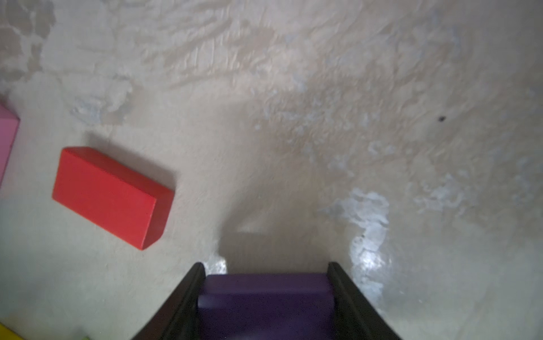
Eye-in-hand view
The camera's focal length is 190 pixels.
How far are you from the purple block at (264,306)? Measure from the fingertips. 0.017 metres
